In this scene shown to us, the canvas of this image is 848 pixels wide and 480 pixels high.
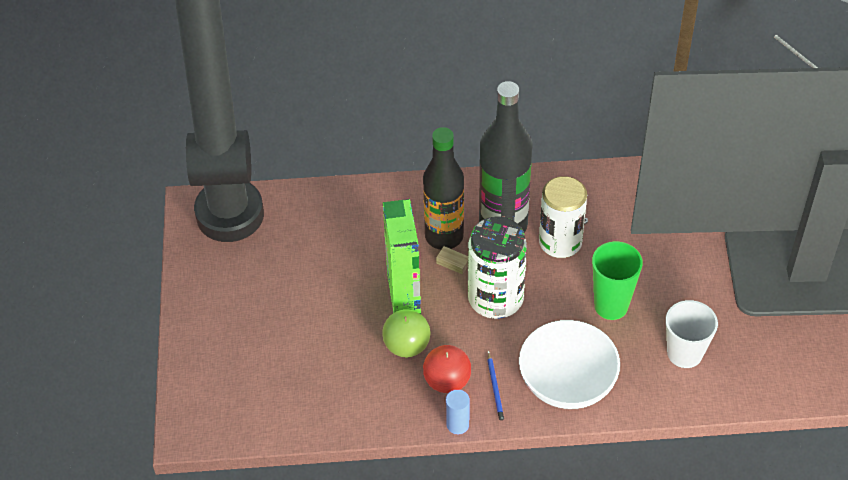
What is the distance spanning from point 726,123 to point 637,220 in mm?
227

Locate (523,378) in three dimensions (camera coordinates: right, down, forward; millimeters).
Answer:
(139, 194, 2105)

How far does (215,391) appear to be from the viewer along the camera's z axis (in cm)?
215.0

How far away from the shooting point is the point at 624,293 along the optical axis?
214.9 centimetres

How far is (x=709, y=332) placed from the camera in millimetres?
2134

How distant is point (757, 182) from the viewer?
2089 millimetres

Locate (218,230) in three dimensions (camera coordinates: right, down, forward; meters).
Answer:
(-0.313, -0.014, 2.287)

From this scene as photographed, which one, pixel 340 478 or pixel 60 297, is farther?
pixel 60 297

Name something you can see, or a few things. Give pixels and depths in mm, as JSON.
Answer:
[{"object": "can", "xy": [562, 216], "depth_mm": 2197}, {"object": "cup", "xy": [615, 278], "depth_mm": 2213}]

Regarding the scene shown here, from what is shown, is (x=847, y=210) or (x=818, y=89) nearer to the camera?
(x=818, y=89)

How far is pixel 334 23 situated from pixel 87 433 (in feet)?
3.859

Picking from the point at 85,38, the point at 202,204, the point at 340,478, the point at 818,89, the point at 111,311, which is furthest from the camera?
the point at 85,38

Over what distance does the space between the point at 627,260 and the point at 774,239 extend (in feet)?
0.863

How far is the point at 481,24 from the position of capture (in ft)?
11.512

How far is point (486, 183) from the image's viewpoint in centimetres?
221.0

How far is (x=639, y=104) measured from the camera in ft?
10.983

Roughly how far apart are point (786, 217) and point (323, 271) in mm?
687

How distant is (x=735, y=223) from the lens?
2.163m
